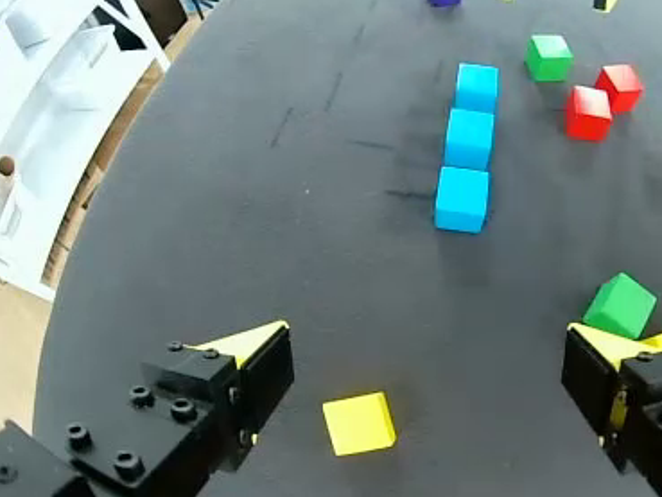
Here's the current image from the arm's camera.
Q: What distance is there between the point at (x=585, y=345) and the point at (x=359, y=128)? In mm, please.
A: 238 millimeters or so.
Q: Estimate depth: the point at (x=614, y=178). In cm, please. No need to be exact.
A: Around 22 centimeters.
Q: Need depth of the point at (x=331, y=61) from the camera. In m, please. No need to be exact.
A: I'd say 0.32 meters.
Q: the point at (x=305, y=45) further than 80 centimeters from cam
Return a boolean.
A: False
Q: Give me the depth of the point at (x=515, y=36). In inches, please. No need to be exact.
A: Estimated at 11 inches.
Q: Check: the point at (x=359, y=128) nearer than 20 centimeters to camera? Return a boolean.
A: False
